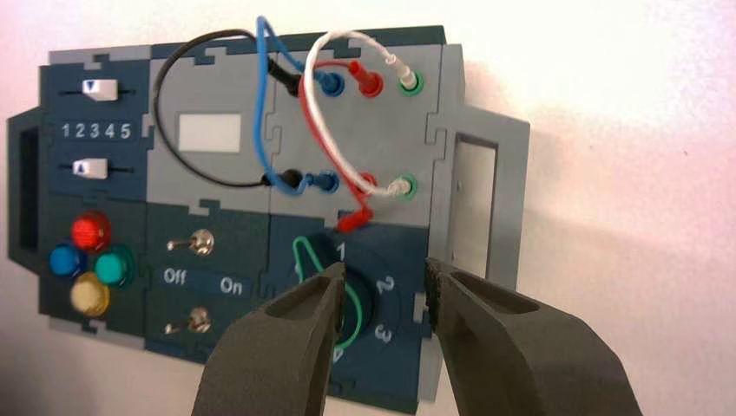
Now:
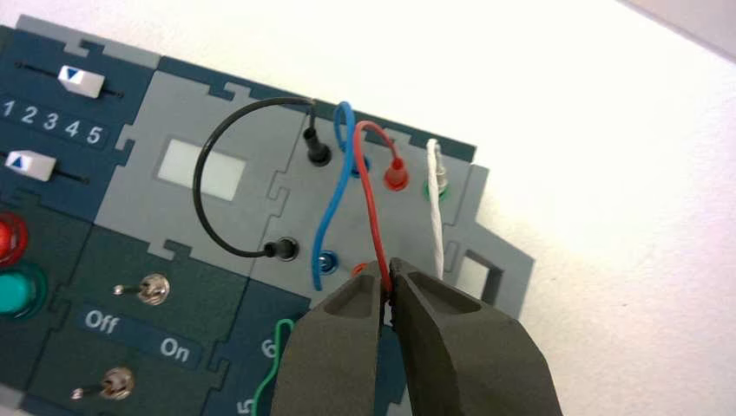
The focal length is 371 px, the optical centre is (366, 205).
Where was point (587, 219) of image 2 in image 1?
[619, 70]
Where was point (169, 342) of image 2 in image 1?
[226, 281]
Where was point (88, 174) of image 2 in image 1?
[131, 164]
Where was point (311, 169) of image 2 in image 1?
[294, 102]
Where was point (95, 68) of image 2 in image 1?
[108, 75]
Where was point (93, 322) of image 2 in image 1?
[169, 278]
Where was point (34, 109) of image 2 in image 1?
[81, 125]
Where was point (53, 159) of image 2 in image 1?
[104, 160]
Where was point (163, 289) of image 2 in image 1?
[208, 240]
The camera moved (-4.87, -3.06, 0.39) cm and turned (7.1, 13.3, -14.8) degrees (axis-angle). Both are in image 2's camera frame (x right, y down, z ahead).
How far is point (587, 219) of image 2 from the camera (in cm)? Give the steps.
Same point in image 1: (619, 70)
Lens distortion: small
With the camera's turn undone = (619, 70) rotated by (-7.1, -13.3, 14.8) degrees = (521, 181)
Parallax in x = 521 - 587 = -66 px
Pixels from centre = 521 - 366 = 155 px
Depth = (focal length · move right - pixels from centre · move ahead) / parallax = (371 · (-4.87) - 155 · 0.39) / (-66) = (-1806.77 - 60.45) / (-66) = -1867.22 / (-66) = 28.3 cm
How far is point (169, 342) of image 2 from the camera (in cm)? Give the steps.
Same point in image 1: (226, 281)
Lens distortion: small
With the camera's turn undone = (226, 281) rotated by (-7.1, -13.3, 14.8) degrees = (86, 286)
Parallax in x = 86 - 169 = -83 px
Pixels from centre = 86 - 366 = -280 px
Depth = (focal length · move right - pixels from centre · move ahead) / parallax = (371 · (-4.87) - (-280) · 0.39) / (-83) = (-1806.77 - (-109.2)) / (-83) = -1697.57 / (-83) = 20.5 cm
